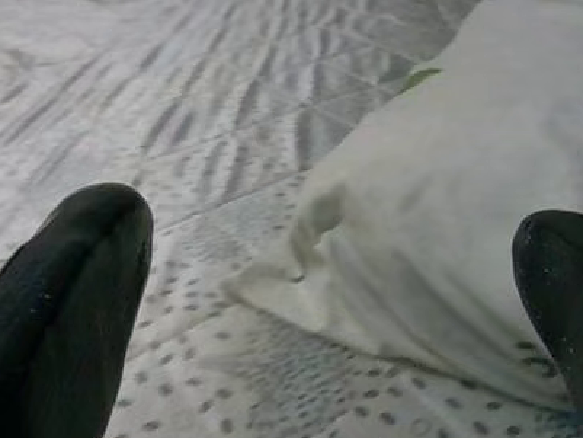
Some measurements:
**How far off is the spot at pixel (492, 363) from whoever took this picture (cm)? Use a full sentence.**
Looking through the camera, the spot at pixel (492, 363) is about 30.7 centimetres away.

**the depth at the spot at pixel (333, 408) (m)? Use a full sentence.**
From where the picture was taken, the spot at pixel (333, 408) is about 0.325 metres away.

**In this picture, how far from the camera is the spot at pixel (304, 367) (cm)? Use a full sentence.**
The spot at pixel (304, 367) appears at a camera distance of 34.7 centimetres.

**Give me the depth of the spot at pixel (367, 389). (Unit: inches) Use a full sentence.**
Relative to the camera, the spot at pixel (367, 389) sits at a depth of 13.2 inches.

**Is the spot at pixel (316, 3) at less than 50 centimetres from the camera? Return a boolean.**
False

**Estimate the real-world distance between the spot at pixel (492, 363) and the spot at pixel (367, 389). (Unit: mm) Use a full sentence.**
The 3D distance between the spot at pixel (492, 363) and the spot at pixel (367, 389) comes to 71 millimetres.

